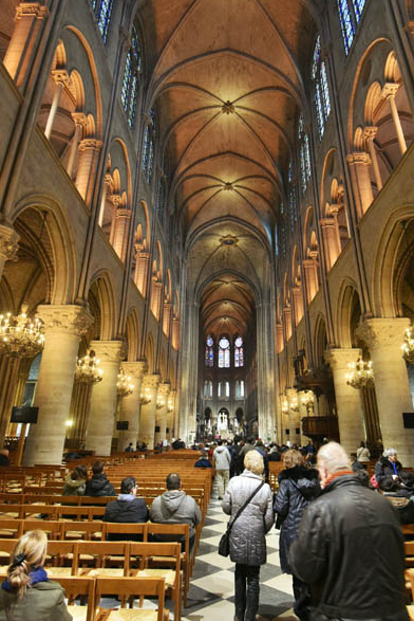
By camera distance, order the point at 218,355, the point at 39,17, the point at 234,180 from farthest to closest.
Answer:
the point at 218,355, the point at 234,180, the point at 39,17

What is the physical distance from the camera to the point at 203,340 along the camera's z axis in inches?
2335

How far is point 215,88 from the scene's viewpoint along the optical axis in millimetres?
23967

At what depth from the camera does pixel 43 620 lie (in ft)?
6.10

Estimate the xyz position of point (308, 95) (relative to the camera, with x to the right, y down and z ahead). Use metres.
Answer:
(5.30, -11.11, 19.66)

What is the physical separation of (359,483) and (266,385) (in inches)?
1337

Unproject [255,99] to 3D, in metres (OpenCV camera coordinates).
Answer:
(3.10, -13.43, 24.39)

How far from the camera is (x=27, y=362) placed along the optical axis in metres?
23.7

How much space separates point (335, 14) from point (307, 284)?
1142 cm

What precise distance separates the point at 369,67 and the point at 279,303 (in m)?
18.6

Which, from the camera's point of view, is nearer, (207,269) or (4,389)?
(4,389)

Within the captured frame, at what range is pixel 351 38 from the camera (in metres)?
13.7

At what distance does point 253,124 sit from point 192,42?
681 cm

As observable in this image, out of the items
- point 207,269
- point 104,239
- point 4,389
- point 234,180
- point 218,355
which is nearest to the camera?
point 104,239

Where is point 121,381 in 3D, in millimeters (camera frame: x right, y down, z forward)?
(-3670, 3076, 16572)

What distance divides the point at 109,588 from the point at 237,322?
61031 mm

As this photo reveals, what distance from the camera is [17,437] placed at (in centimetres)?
2360

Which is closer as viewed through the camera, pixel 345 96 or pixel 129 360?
pixel 345 96

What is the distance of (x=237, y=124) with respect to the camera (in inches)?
1051

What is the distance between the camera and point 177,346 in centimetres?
3236

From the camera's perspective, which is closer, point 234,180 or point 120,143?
point 120,143

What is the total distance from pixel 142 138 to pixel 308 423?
15.3m

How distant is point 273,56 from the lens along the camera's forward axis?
69.1 ft
